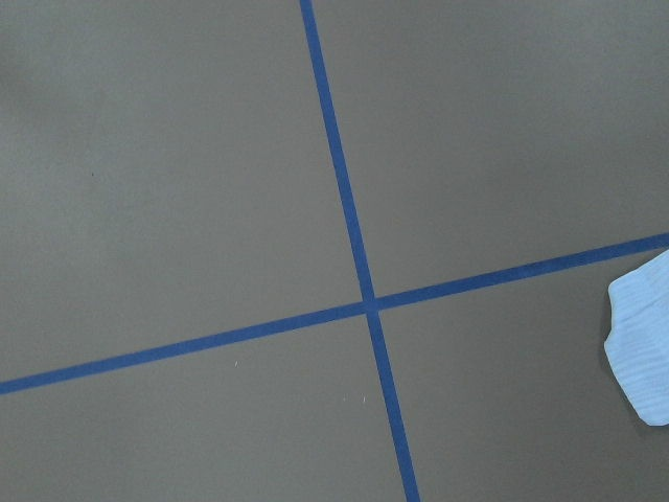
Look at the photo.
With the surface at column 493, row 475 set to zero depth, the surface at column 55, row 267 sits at 0.054 m.
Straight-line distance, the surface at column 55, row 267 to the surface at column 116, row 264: 0.054 m.
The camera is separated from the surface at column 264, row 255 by 0.392 m.
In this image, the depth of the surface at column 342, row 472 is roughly 0.366 m.
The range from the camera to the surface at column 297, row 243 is 0.390 m.
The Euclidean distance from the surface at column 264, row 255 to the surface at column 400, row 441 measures 0.177 m.
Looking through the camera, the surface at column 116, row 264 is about 0.403 m away.
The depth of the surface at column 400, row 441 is 0.365 m.
